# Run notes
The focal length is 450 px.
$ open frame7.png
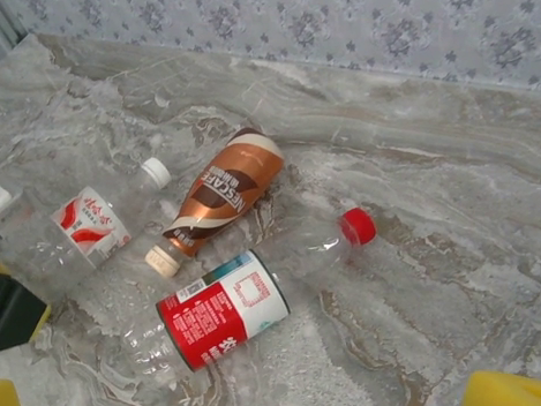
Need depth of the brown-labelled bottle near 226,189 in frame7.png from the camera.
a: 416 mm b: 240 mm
a
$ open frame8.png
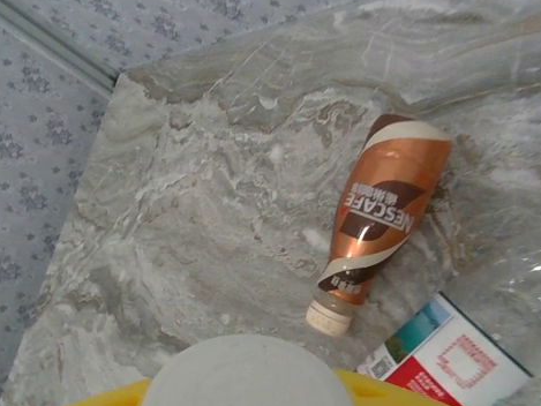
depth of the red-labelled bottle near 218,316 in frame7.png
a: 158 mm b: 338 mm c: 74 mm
b
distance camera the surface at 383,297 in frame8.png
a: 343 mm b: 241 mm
a
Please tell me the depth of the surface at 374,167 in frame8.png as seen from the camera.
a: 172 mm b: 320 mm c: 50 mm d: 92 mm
b
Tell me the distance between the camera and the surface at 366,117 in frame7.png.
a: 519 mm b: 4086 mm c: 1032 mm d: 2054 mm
a
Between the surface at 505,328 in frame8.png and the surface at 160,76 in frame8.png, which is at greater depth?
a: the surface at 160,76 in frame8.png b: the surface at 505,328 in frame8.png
a
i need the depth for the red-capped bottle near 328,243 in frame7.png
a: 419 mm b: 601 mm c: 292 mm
a
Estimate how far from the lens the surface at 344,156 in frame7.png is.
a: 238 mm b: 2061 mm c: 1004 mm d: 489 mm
d
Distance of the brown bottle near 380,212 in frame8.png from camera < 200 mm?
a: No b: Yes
a
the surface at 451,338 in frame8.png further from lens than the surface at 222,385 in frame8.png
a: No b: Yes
b
